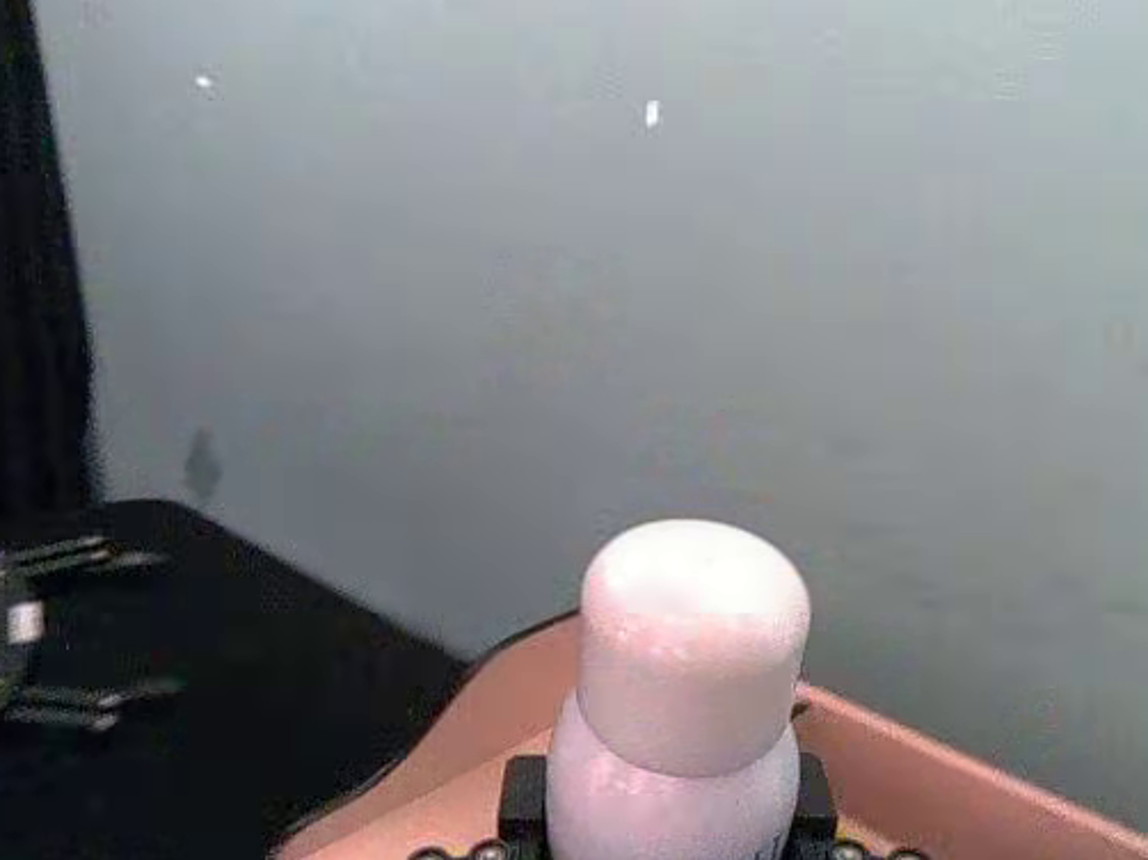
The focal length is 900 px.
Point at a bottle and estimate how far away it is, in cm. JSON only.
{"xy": [675, 753], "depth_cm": 12.3}
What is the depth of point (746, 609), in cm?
11.8
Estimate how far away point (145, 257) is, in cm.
80.7
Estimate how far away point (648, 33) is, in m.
0.45
